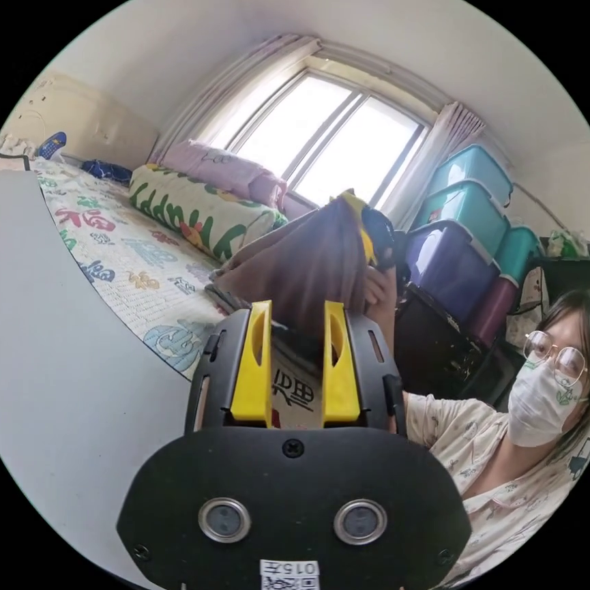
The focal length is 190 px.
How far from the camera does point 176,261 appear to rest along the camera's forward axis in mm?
853

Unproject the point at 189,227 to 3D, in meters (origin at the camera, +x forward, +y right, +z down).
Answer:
(1.205, -0.753, -0.481)

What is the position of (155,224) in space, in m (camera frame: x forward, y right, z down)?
(1.180, -1.056, -0.540)

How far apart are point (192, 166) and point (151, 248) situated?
3.617ft

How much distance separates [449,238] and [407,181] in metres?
1.04

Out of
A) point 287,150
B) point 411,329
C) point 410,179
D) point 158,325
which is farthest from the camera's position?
point 287,150

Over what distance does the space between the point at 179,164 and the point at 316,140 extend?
196.6cm

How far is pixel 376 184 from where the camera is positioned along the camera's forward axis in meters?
2.29

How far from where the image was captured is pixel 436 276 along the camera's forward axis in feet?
3.67

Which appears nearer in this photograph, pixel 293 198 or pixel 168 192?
pixel 168 192

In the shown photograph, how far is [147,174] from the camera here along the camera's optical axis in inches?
48.16

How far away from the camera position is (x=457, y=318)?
3.539 feet

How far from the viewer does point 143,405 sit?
21.2cm

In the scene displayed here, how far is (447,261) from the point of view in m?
1.08

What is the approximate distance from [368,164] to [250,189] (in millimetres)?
1942

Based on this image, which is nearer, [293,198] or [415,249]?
[415,249]

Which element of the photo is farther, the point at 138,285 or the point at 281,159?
the point at 281,159

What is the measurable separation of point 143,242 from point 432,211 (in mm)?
2253

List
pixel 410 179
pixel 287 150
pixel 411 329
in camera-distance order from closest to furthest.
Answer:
pixel 411 329 → pixel 410 179 → pixel 287 150

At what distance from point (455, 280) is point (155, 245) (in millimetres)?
1886

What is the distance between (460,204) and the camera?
1046 mm

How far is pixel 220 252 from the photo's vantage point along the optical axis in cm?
122.5

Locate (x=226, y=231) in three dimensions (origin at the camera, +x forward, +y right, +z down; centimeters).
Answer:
(118.3, -45.4, -41.7)
